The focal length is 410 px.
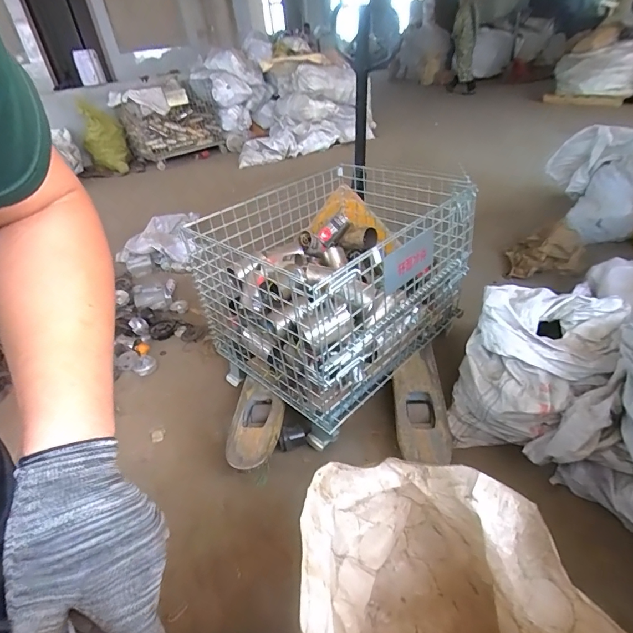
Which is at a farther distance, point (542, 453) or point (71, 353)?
point (542, 453)

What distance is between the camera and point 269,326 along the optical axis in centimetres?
115.9

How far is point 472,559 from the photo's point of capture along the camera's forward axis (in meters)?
0.59

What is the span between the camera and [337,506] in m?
0.61

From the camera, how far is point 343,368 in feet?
3.61

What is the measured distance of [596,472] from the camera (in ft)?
3.35

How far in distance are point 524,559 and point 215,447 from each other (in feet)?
3.40

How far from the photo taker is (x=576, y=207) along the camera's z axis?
210.3cm

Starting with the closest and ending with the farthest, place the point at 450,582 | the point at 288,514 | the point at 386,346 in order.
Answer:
the point at 450,582, the point at 288,514, the point at 386,346

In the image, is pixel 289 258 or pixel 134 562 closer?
pixel 134 562

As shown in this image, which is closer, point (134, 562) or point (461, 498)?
point (134, 562)

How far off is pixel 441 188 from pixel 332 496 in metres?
1.09

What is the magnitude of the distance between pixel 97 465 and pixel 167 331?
65.50 inches

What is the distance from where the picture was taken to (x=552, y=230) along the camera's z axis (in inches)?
79.46

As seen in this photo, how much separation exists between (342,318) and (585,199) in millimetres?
1766

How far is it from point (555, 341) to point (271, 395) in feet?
2.81

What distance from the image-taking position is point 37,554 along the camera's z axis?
0.774ft

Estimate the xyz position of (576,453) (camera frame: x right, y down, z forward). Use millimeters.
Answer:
(613, 322, 955)

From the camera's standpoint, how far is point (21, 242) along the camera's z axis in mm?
323

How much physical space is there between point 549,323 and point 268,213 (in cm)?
98.1

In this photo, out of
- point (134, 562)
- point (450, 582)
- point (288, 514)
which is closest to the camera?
point (134, 562)

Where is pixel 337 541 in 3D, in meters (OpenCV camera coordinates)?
(0.031, 0.330, 0.595)

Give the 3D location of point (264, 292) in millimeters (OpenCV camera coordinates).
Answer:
(-145, -65, 1118)
